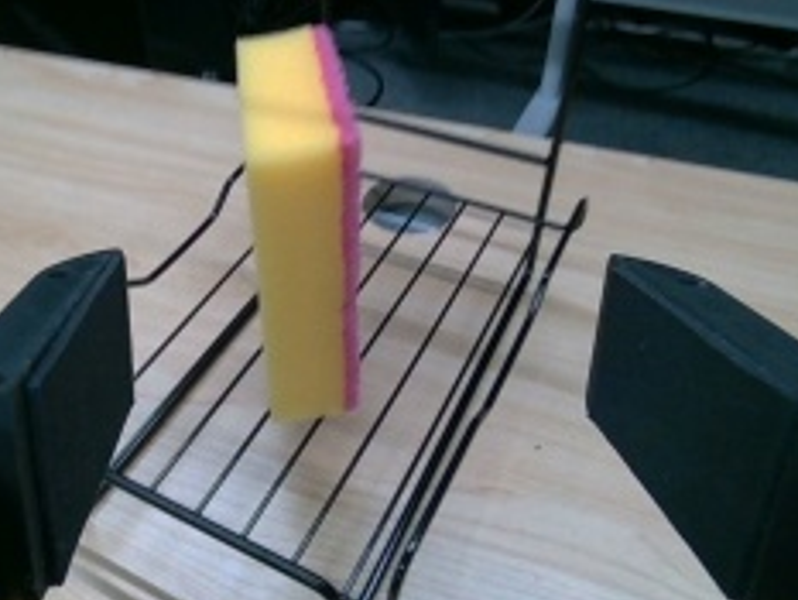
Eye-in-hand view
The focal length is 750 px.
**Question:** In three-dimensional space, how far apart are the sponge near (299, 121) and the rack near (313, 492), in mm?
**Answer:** 144

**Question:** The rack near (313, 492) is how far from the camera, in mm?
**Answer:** 275

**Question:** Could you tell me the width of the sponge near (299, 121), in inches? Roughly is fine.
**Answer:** 1

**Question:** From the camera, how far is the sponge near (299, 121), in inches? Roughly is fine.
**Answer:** 8

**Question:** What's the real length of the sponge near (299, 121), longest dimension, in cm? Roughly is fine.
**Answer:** 12

